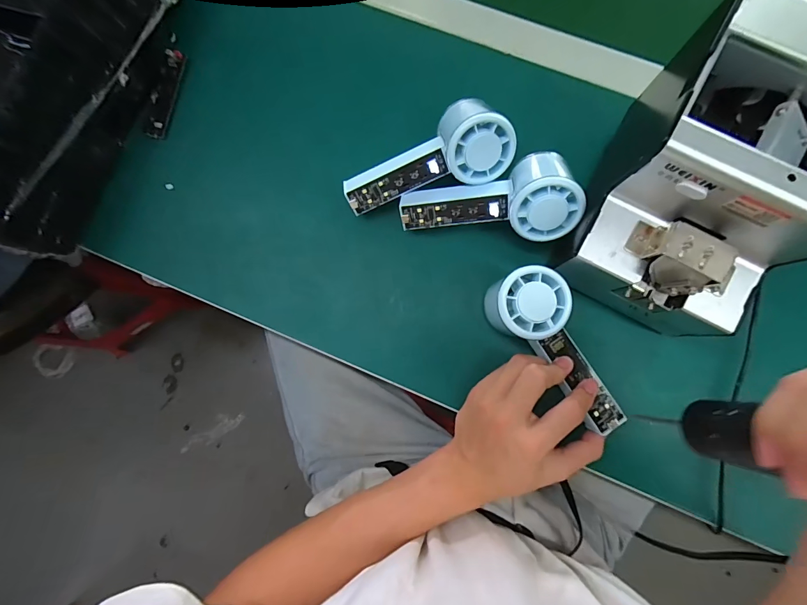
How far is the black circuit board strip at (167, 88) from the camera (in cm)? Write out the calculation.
Endpoints: (177, 49), (152, 138)
Physical size ~ 9.5 cm
Size in pixels = sqrt((177 - 152)**2 + (138 - 49)**2) = 92 px
Focal length ~ 380 px
Depth = focal length * physical size / size in pixels = 380 * 9.5 / 92 = 39.2 cm
